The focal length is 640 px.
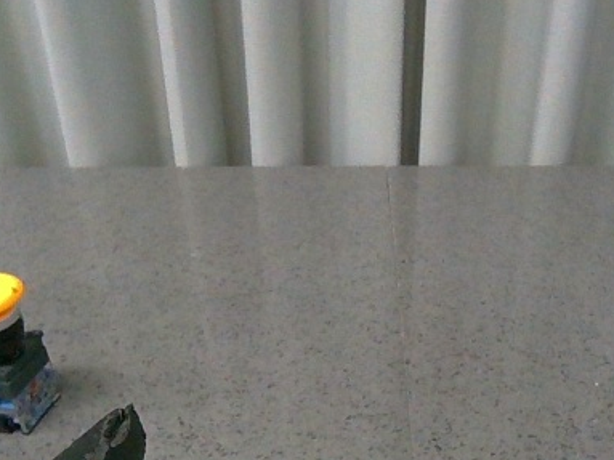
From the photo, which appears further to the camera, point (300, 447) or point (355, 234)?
point (355, 234)

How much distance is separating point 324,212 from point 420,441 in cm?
28.7

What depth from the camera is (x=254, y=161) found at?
70.5 cm

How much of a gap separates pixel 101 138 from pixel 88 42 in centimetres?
10.0

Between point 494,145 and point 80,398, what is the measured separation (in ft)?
1.656

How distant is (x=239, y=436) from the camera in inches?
12.71

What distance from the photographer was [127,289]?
1.505ft

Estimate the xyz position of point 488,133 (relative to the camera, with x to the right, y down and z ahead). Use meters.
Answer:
(0.194, -0.102, 0.685)

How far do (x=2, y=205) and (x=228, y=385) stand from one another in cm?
35.9

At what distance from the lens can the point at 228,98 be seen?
0.701 meters

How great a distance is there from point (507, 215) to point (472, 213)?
3.0 cm

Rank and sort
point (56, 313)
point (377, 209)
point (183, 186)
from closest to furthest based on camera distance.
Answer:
1. point (56, 313)
2. point (377, 209)
3. point (183, 186)

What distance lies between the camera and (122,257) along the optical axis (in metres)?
0.506

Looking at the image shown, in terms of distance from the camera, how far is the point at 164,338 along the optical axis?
1.322 feet

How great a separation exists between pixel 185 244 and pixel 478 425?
0.948ft

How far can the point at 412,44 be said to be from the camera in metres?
0.649

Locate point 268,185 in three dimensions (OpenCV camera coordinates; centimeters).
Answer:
(-3.7, -4.3, 63.1)

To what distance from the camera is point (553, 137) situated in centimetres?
66.0

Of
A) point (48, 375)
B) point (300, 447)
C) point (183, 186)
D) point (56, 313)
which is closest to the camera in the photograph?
point (300, 447)

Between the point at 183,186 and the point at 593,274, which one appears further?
the point at 183,186

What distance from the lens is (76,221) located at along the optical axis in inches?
22.33

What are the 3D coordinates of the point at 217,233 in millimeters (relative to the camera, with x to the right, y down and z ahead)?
(-75, 3, 540)

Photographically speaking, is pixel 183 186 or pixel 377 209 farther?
pixel 183 186
